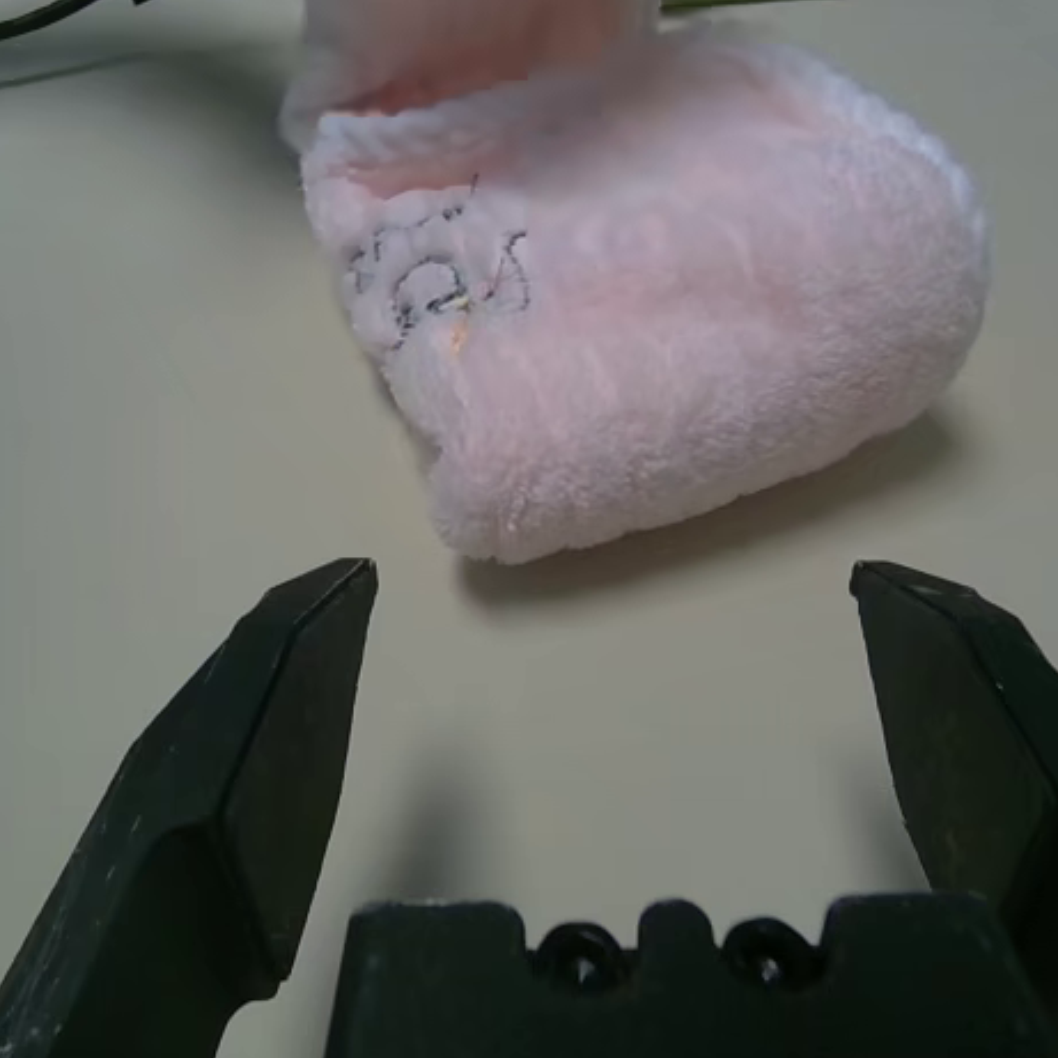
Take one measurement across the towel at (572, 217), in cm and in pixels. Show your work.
True size ≈ 13.2 cm
Opposite edges: (343, 303), (883, 101)
Size in the image = √((883 − 343)² + (303 − 101)²) = 577 px
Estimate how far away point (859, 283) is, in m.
0.182
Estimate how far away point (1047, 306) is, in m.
0.270
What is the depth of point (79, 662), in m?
0.158
